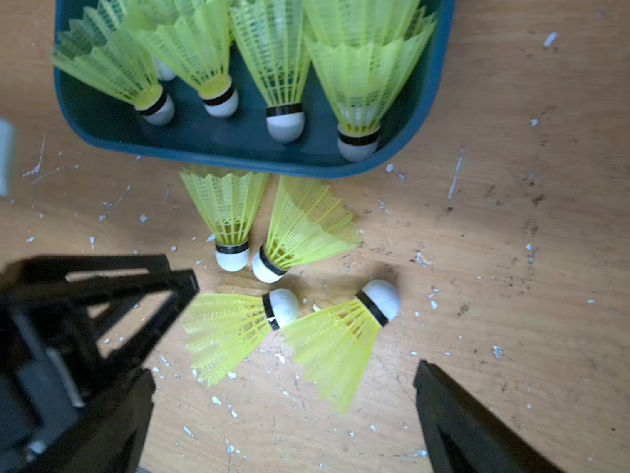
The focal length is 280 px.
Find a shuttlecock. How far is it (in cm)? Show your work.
Position in the image: (229, 322)
Opposite edges: (211, 293), (255, 347)
Size in pixels = √((255 - 211)² + (347 - 293)²) = 70 px
True size ≈ 5.0 cm
Depth = focal length × true size / size in pixels = 280 × 5.0 / 70 = 20.0 cm
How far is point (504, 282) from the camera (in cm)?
17.9
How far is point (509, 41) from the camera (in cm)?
17.1
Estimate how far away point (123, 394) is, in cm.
8.6
